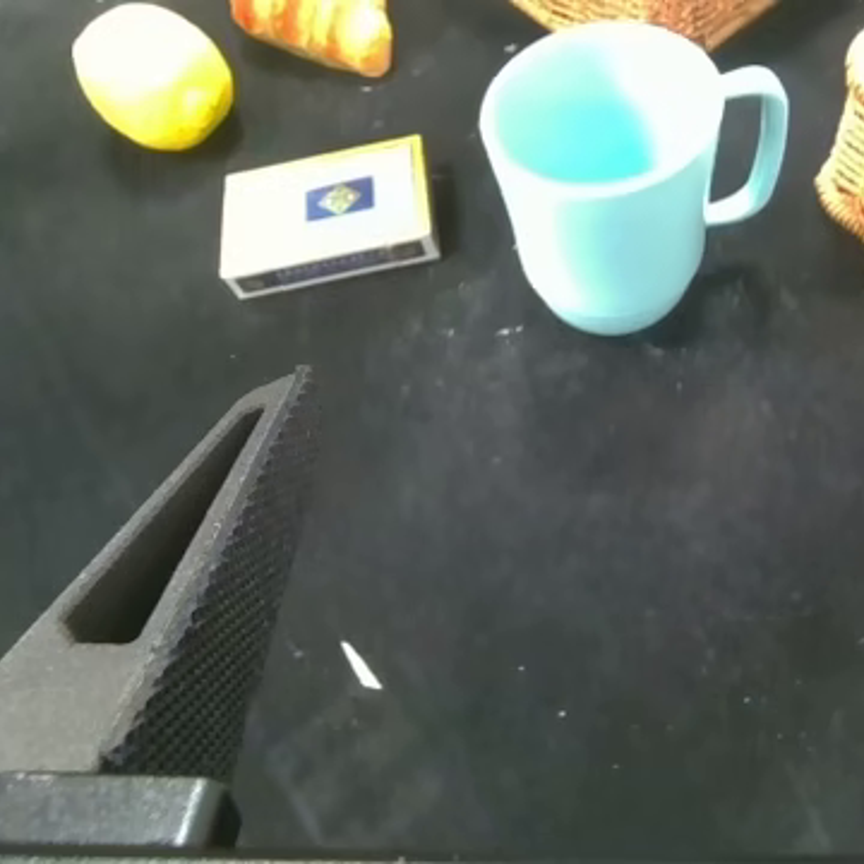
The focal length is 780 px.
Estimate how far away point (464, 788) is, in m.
0.261
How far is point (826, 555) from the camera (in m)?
0.279
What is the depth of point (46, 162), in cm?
41.9
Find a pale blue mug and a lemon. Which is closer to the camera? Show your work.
Pale blue mug: at (603, 106), depth ~ 29.4 cm
Lemon: at (154, 73), depth ~ 37.0 cm
Depths: 29.4 < 37.0
Closer: pale blue mug
